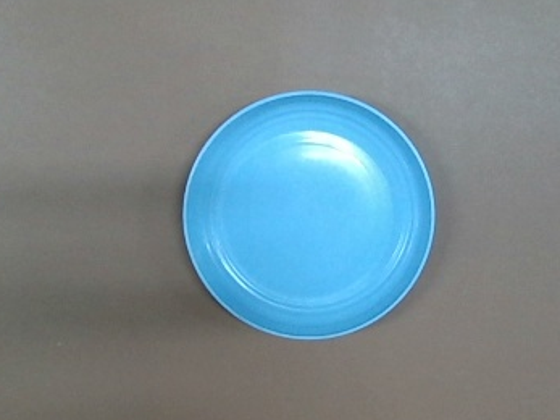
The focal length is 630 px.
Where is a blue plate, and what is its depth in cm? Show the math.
Position in the image: (309, 207)
Edges: (184, 215), (433, 215)
Size in the image = 433 - 184 = 249 px
Physical size ~ 19.7 cm
Distance = focal length * physical size / size in the image = 630 * 19.7 / 249 = 49.8 cm
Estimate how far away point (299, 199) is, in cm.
50.5
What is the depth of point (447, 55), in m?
0.489
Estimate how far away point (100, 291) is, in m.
0.530
